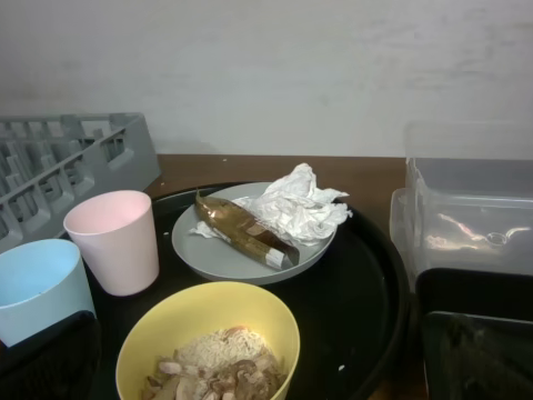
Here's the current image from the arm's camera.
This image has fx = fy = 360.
How far is the bowl at pixel (272, 356) displaced sideways from the gripper fingers? In cm, please.
Answer:
Right: 0.2 cm.
How far should the end effector advance along its axis to be level with the bowl at pixel (272, 356)? In cm, please.
Answer:
12.8 cm.
how much up/down does the arm need to go, in the gripper frame, to face the bowl at pixel (272, 356) straight on
In cm, please.
Answer:
Down: 15.1 cm.
